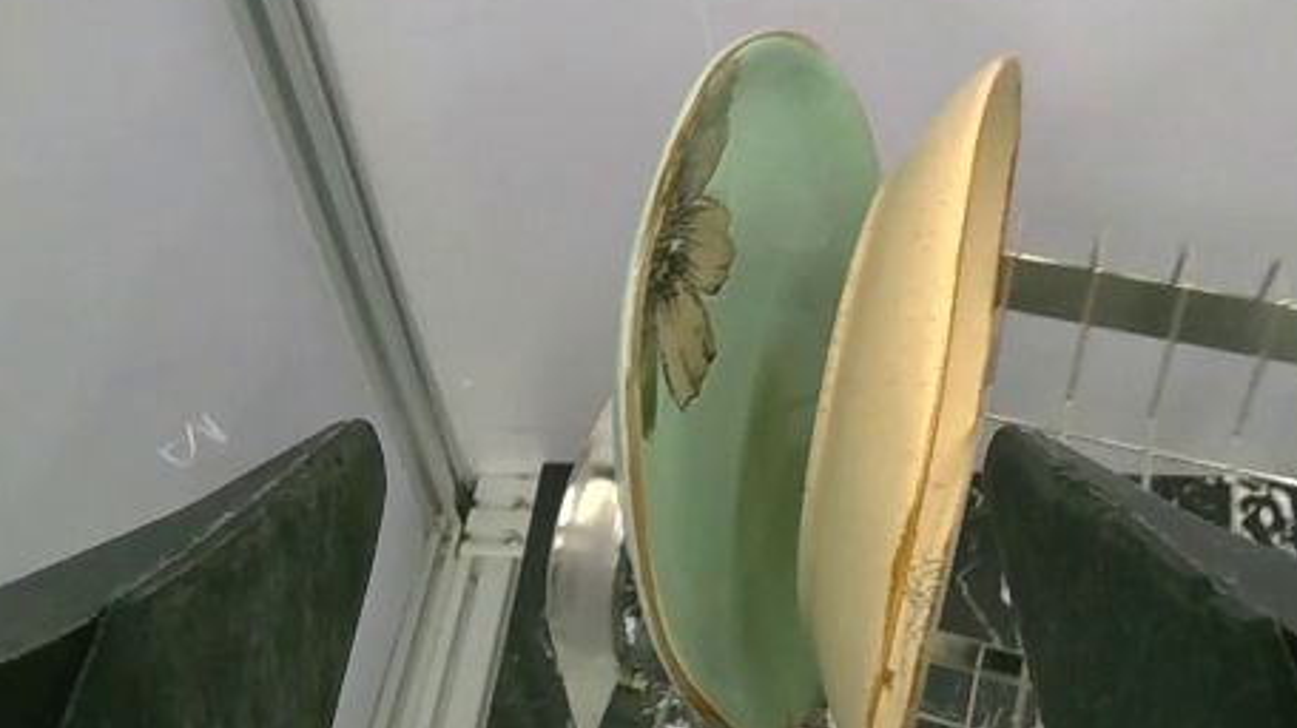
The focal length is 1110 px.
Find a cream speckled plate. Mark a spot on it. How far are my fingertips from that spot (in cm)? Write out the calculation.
Where the fingertips would meet: pixel (692, 453), depth ≈ 14.9 cm
Cream speckled plate: pixel (908, 371), depth ≈ 22.2 cm
Forward = object depth - fingertip depth = 22.2 - 14.9 = 7.3 cm
Right of the fingertips ≈ 4.2 cm
Down from the fingertips ≈ -0.7 cm
Total distance = sqrt(forward^2 + right^2 + down^2) = sqrt(7.3^2 + 4.2^2 + (-0.7)^2) = 8.5 cm
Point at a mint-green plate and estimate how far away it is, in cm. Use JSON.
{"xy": [769, 172], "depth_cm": 32.5}
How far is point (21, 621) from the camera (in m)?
0.08
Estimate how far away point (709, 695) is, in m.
0.27
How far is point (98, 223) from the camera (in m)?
0.44
